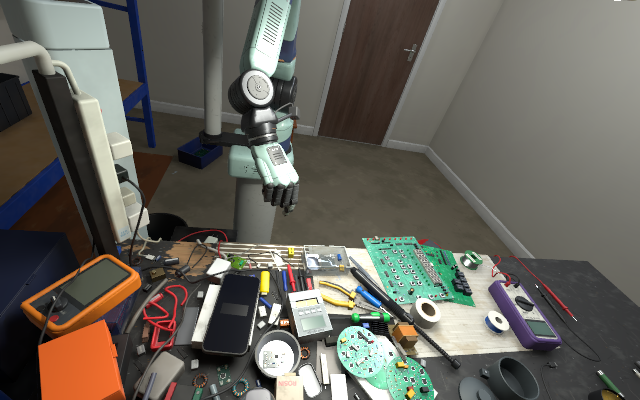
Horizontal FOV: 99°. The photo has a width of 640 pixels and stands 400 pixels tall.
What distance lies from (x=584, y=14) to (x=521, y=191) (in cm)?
124.7

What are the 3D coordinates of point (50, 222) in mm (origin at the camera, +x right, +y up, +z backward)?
(-1402, -117, -1431)

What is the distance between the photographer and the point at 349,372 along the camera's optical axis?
0.523 meters

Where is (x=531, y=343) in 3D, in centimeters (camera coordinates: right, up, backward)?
(50.2, -34.1, -65.3)

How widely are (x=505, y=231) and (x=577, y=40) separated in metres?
1.427

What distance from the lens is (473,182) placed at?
2650 millimetres

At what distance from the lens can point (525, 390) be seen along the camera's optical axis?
57.6cm

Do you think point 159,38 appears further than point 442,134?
No

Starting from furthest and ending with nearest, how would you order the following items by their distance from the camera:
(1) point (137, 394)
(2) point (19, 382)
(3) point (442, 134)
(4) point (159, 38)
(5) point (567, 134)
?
(3) point (442, 134) → (4) point (159, 38) → (5) point (567, 134) → (2) point (19, 382) → (1) point (137, 394)

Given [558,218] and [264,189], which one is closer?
[264,189]

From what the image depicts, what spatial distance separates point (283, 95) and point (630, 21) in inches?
87.88

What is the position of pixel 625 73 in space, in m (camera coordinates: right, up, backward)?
(1.808, 0.749, -1.628)

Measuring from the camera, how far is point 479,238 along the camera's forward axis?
224.0cm

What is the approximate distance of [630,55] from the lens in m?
1.613

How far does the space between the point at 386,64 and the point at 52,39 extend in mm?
2722

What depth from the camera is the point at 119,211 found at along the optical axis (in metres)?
0.501

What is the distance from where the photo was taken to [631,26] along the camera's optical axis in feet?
5.318

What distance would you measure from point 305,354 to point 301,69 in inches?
102.10

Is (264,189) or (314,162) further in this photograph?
(314,162)

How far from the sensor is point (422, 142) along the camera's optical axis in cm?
333.2

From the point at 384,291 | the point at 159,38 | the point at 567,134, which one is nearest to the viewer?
the point at 384,291

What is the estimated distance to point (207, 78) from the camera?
804 millimetres

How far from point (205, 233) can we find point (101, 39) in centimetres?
48.1
